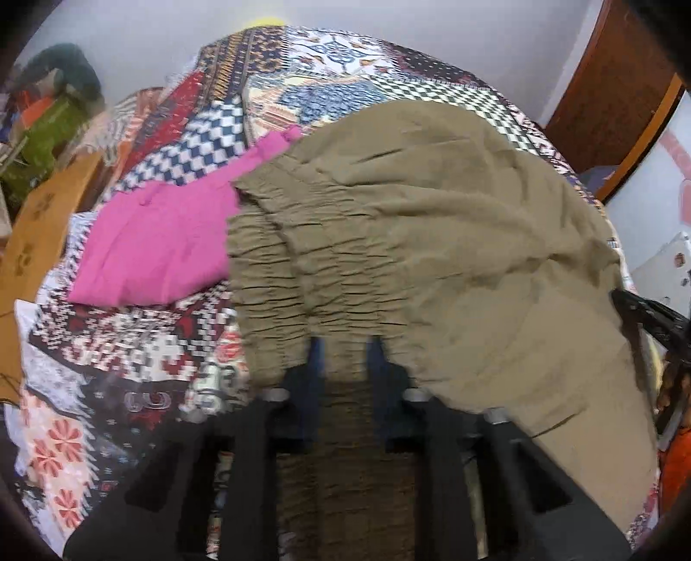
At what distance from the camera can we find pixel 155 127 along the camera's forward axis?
280mm

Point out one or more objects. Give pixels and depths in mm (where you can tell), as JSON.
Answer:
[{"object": "patchwork bedspread", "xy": [143, 358], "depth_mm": 138}, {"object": "cardboard box", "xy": [39, 224]}, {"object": "pink garment", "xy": [160, 245], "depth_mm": 179}]

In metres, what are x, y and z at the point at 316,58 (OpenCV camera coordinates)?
(-0.053, -0.381, 0.342)

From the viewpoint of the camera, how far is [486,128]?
0.221 m

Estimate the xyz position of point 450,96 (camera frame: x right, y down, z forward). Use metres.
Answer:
(0.172, -0.301, 0.338)

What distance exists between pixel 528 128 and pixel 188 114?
1.790ft

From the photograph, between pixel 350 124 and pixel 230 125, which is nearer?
pixel 350 124

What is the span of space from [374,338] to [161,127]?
410 mm

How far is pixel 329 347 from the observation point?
11.3 centimetres

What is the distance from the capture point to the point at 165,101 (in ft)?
0.991

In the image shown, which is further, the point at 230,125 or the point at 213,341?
the point at 230,125

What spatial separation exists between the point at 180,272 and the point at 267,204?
8.9 centimetres

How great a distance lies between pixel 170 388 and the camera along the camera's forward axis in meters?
0.131

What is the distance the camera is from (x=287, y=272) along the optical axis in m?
0.127

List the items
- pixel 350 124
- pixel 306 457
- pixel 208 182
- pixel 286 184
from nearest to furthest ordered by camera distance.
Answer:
pixel 306 457 < pixel 286 184 < pixel 350 124 < pixel 208 182

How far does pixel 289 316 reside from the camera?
12.1cm

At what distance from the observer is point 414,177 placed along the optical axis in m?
0.172
